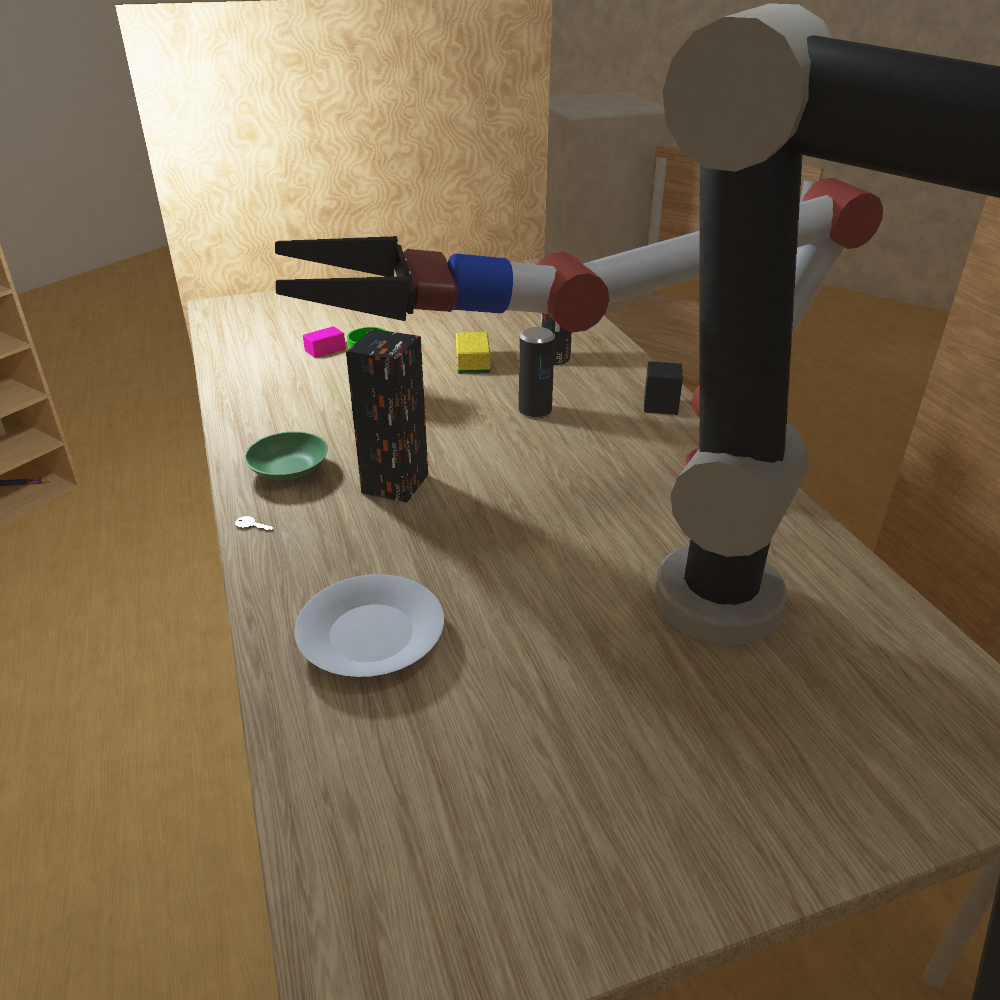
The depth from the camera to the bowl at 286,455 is 125 cm.
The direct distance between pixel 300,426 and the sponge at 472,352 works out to 32 cm.
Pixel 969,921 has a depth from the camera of 120 cm.
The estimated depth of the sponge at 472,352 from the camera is 145 cm.
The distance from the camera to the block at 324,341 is 152 cm.
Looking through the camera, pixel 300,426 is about 132 cm away.
